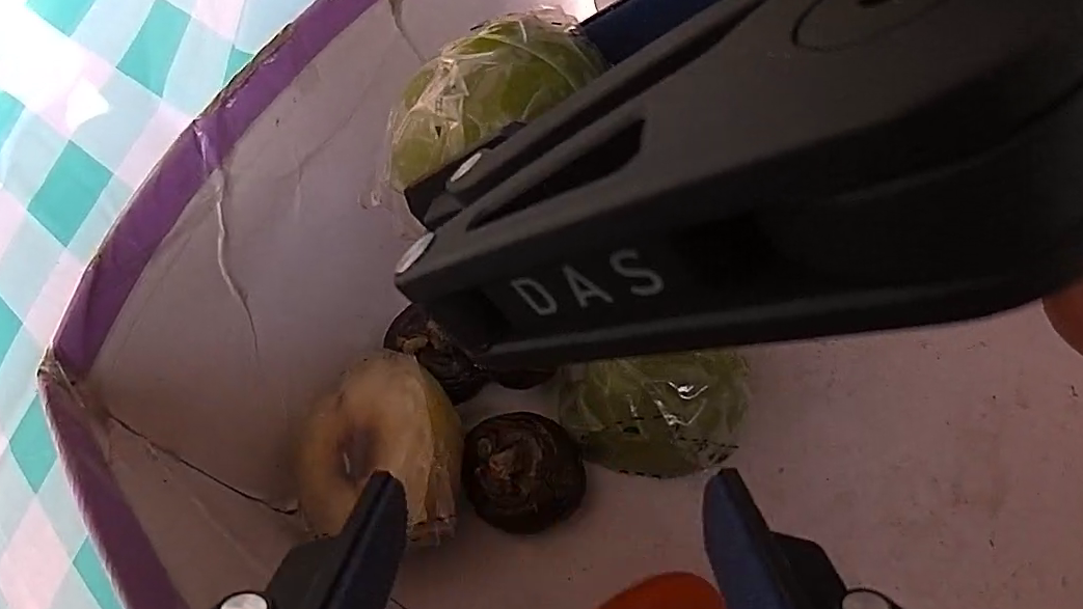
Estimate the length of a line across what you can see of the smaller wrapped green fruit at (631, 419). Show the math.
Real size ≈ 5.4 cm
Endpoints: (565, 426), (746, 409)
Size in pixels = √((746 − 565)² + (426 − 409)²) = 182 px
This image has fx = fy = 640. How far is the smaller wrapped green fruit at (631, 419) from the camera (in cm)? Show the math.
Depth = focal length × real size ÷ size in pixels = 640 × 5.4 ÷ 182 = 19.0 cm
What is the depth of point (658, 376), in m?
0.173
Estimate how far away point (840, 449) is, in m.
0.183
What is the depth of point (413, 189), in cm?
13.7
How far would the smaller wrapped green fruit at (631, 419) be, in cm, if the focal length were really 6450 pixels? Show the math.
Depth = focal length × real size ÷ size in pixels = 6450 × 5.4 ÷ 182 = 191.4 cm
